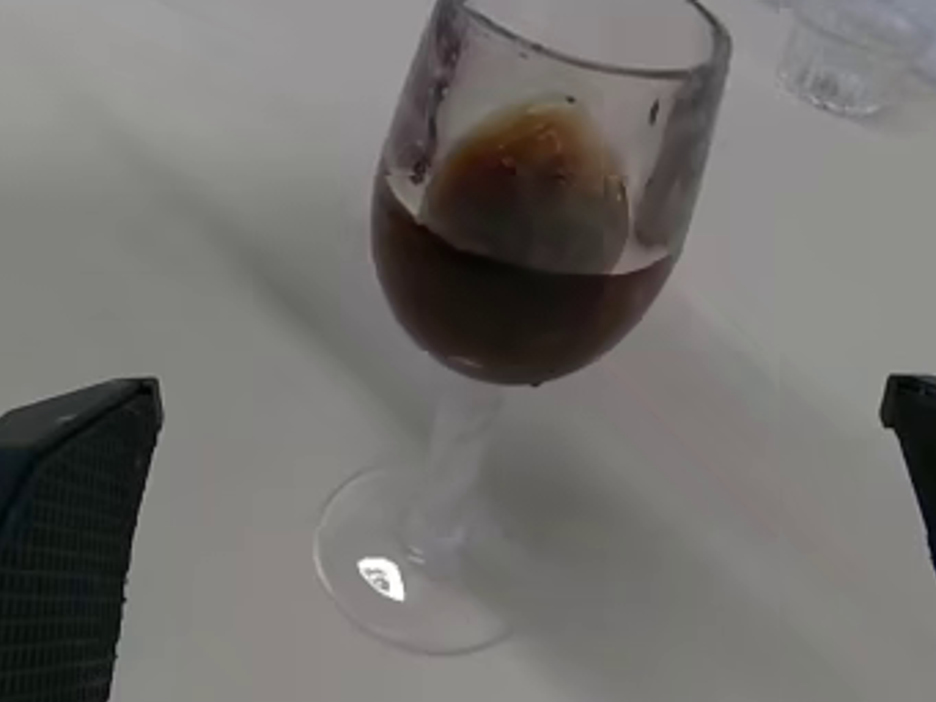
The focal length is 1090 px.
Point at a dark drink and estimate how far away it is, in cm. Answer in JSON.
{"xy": [517, 283], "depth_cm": 21.5}
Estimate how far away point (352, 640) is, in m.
0.299
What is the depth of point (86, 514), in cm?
8.3
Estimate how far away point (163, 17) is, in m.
0.558
